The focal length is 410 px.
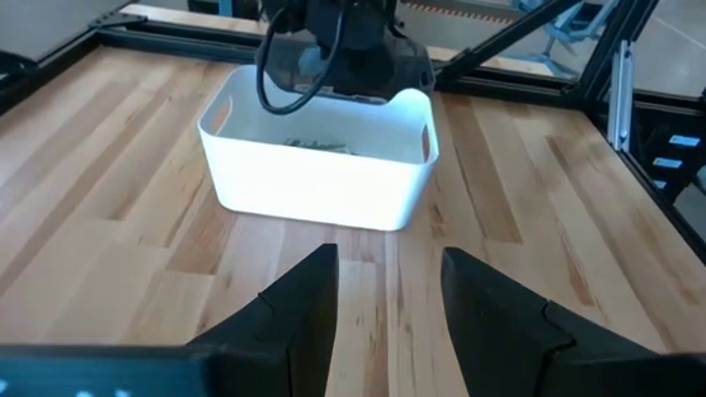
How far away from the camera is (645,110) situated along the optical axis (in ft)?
1.995

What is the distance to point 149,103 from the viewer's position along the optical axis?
487 millimetres

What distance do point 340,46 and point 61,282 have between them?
27.4 centimetres

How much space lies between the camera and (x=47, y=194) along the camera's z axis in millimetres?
357

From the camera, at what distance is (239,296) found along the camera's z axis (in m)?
0.304

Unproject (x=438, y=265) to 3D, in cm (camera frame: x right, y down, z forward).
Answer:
(7.3, 5.7, 35.0)

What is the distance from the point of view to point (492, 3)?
3171 millimetres

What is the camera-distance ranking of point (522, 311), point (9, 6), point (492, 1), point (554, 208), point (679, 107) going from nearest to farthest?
point (522, 311), point (554, 208), point (679, 107), point (9, 6), point (492, 1)

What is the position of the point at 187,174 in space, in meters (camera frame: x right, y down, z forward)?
(-0.160, -0.023, 0.400)

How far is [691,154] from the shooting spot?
0.642m

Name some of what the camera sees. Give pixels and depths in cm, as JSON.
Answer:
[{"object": "bin", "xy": [321, 174], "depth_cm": 32.0}]

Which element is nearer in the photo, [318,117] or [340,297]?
[340,297]

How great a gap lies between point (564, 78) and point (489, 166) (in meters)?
0.288

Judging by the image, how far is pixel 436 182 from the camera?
17.28 inches

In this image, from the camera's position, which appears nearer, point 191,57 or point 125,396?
point 125,396

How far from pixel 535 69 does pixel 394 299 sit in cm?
53.4

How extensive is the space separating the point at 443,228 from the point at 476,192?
0.250ft

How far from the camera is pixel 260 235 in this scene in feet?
1.155
